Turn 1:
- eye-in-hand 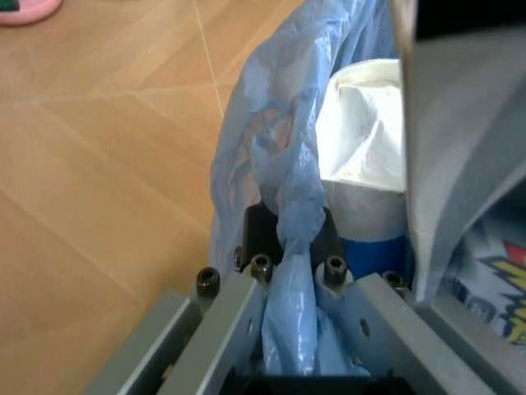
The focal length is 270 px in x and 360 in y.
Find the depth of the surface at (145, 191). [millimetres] 508
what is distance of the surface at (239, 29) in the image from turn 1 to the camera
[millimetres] 790
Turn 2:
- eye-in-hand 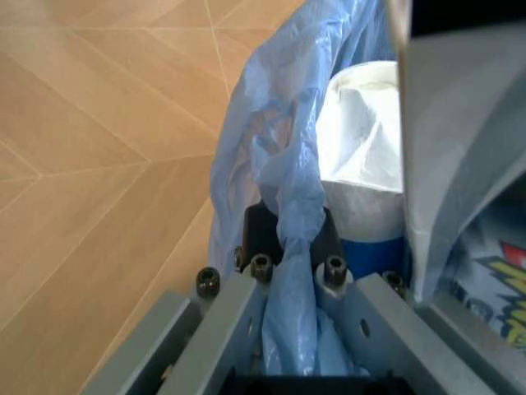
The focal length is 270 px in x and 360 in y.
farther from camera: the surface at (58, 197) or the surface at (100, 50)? surface at (100, 50)
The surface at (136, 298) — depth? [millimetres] 434
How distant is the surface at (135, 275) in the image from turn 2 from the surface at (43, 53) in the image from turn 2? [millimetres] 530
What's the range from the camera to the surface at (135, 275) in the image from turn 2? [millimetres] 449
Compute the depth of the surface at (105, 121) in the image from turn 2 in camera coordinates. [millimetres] 589
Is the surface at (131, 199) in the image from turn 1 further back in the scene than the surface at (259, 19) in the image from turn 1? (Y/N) N
